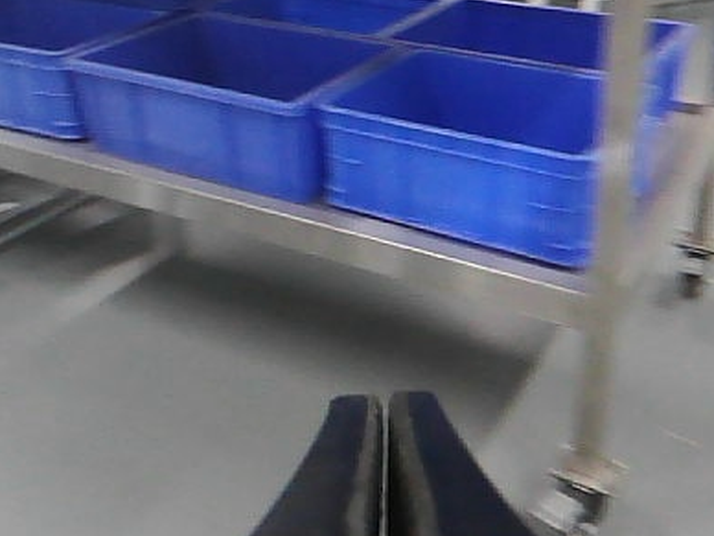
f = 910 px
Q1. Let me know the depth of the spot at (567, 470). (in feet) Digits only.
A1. 4.2

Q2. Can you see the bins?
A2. yes

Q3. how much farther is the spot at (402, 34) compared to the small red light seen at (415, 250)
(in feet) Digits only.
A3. small red light not found

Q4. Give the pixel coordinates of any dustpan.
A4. no dustpan in this image

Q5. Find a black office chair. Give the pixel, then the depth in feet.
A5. black office chair not visible

